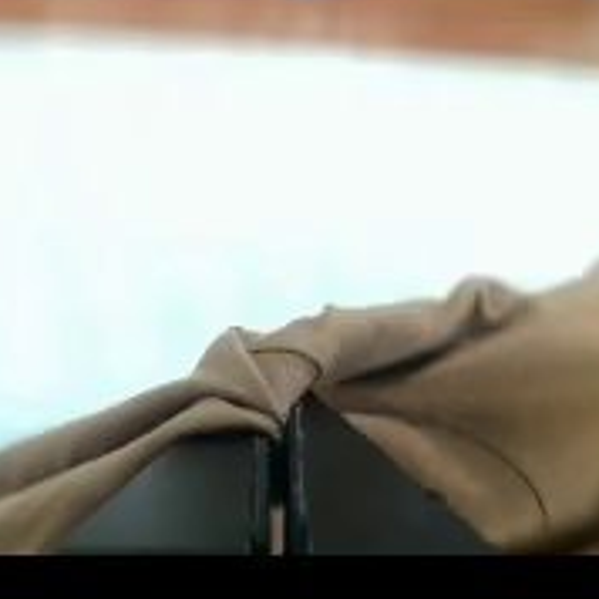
Tell me the distance from the viewpoint to point (341,55).
1. 91.2 cm
2. 625.9 cm
3. 173.4 cm
4. 329.4 cm
1.
How far is point (462,223) from where the picture was taken?
1. 138.1 cm
2. 221.9 cm
3. 85.9 cm
4. 53.5 cm
3.
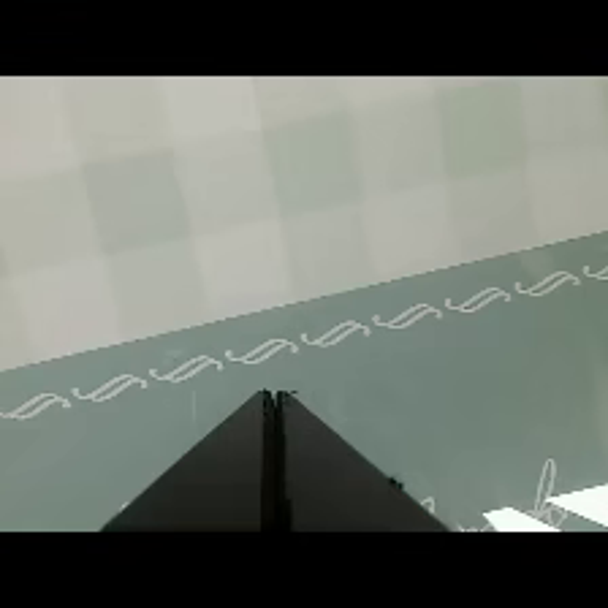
Tell me the distance from the viewpoint to point (511,443).
1. 32.7 cm
2. 23.0 cm
1.
How far is point (546,457) from where the picture was taken?
1. 66.9 cm
2. 33.1 cm
2.
